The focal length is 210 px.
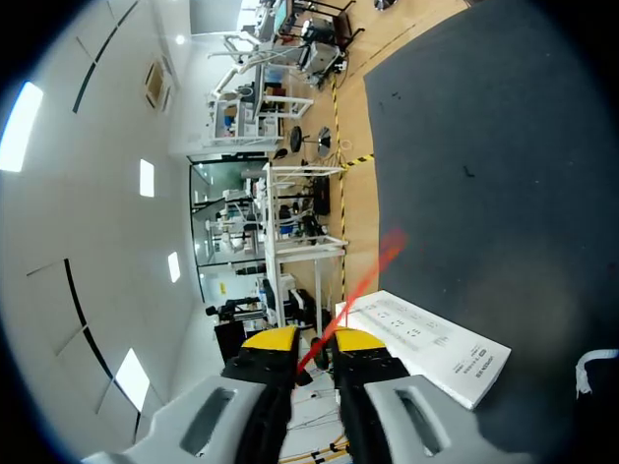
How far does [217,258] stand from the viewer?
5.489 meters

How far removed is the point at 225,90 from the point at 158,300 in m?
4.474

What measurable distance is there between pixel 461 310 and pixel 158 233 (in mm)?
4359

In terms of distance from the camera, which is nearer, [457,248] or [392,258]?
[457,248]

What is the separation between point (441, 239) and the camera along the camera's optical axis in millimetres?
253

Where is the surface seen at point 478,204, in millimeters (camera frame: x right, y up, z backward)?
(206, 35, -190)

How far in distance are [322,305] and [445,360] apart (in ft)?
8.908

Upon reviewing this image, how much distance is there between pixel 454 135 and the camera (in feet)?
0.674

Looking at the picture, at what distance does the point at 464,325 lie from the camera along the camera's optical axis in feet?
0.681

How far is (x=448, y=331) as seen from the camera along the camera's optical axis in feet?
0.690

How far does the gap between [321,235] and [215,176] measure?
430.8 centimetres

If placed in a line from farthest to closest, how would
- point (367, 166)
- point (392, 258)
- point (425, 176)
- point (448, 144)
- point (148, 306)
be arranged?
point (148, 306) → point (367, 166) → point (392, 258) → point (425, 176) → point (448, 144)

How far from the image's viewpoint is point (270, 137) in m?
3.954

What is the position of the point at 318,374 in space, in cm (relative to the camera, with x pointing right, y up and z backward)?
(12.4, -222.7, -270.5)

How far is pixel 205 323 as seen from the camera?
423.5 cm

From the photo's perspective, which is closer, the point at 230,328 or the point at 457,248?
the point at 457,248

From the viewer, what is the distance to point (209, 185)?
5354mm
